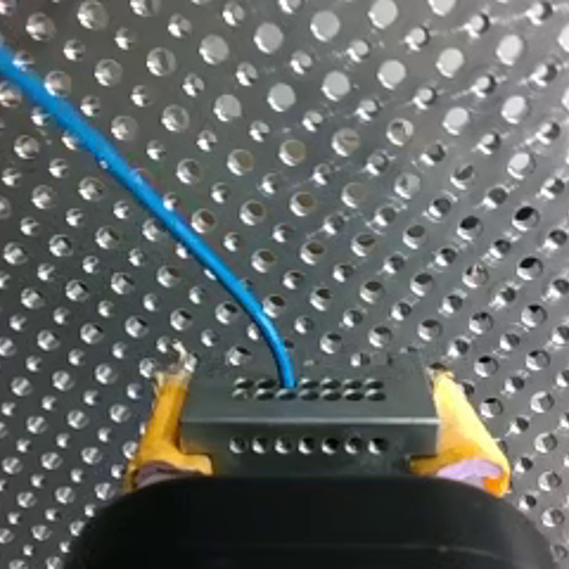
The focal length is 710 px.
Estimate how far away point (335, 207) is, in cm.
27.1
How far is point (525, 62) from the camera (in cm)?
24.4
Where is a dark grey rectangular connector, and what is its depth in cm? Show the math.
Pixel: (344, 425)
Edge pixels: (180, 424), (434, 412)
Span in pixels = sqrt((434 - 180)**2 + (424 - 412)**2) = 254 px
Actual span ~ 4.1 cm
Depth = focal length * actual span / span in pixels = 710 * 4.1 / 254 = 11.5 cm
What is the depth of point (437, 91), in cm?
25.1
